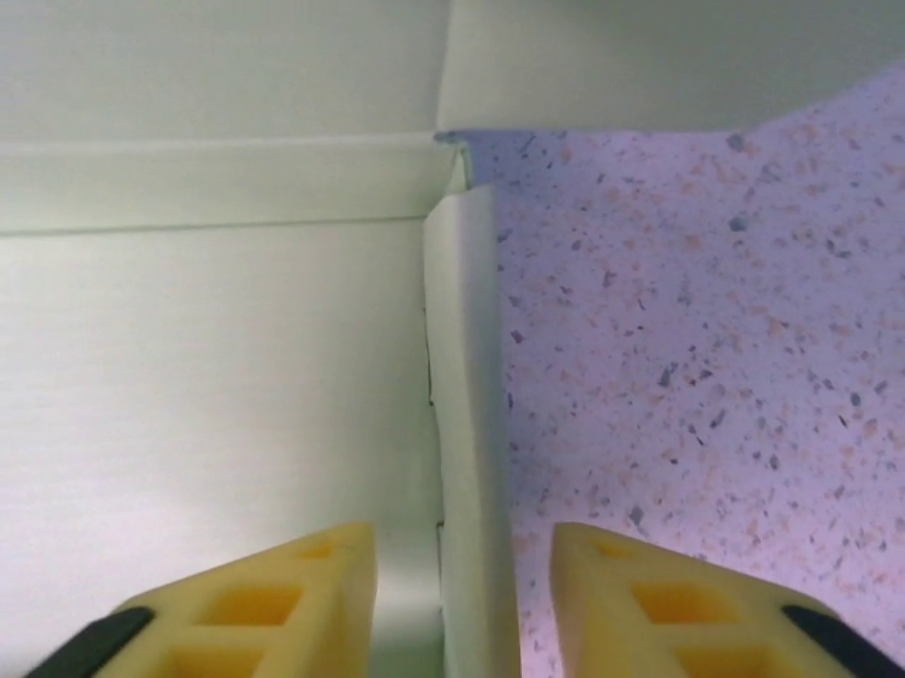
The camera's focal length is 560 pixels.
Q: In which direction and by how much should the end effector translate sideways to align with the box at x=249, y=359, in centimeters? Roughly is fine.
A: 4 cm to the left
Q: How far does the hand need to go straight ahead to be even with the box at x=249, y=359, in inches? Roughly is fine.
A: 1 in
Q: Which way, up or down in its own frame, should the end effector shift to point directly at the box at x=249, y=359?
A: up
